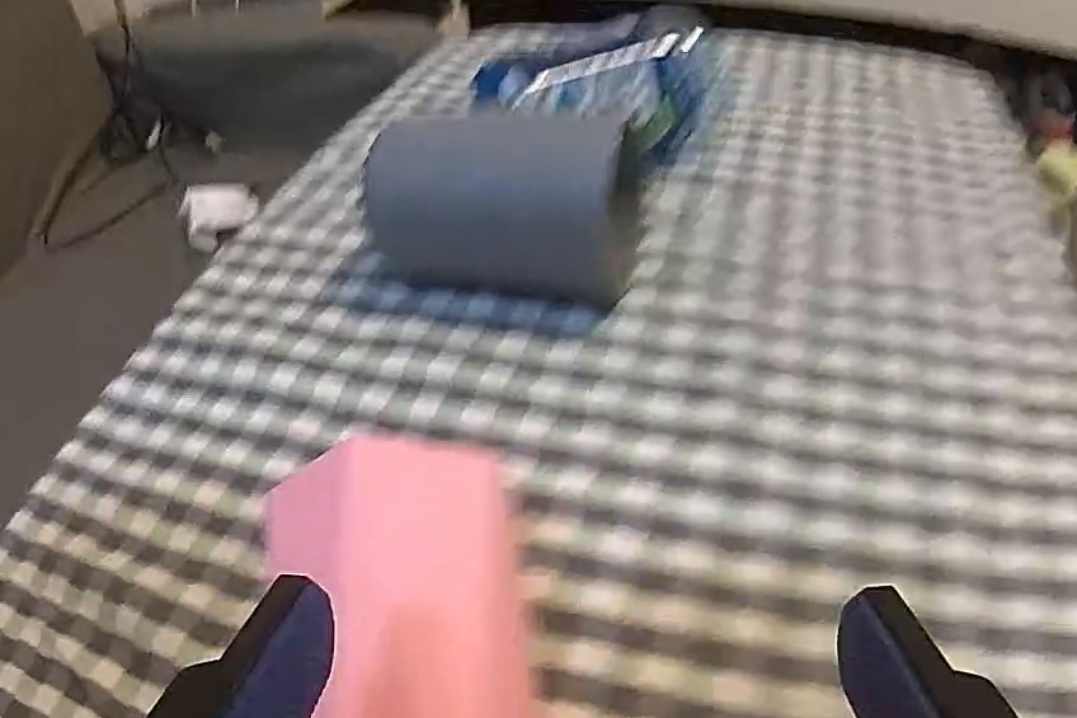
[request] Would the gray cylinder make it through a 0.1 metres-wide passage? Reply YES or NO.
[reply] YES
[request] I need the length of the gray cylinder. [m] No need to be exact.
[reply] 0.11 metres
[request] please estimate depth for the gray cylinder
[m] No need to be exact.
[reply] 0.28 metres
